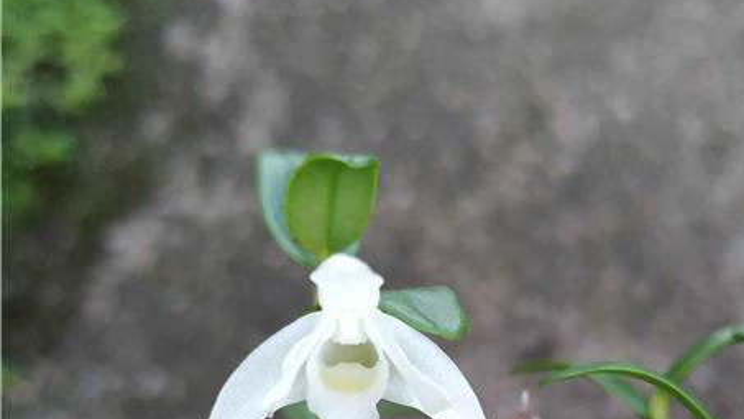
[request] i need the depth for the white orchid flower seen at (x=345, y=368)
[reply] 0.212 m
